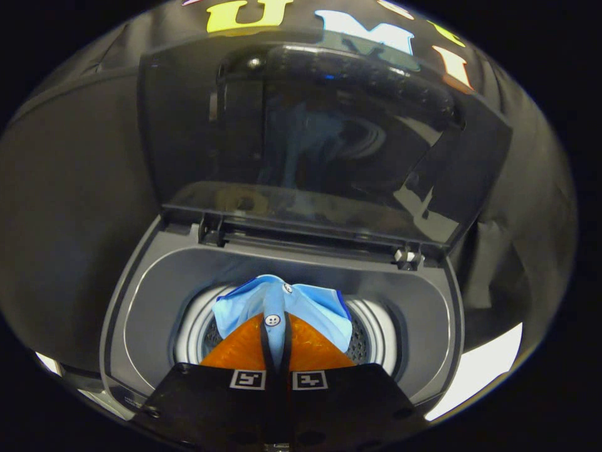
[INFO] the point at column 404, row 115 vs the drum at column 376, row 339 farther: the drum at column 376, row 339
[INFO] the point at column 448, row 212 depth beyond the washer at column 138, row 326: 7.8 cm
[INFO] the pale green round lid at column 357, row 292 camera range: not found
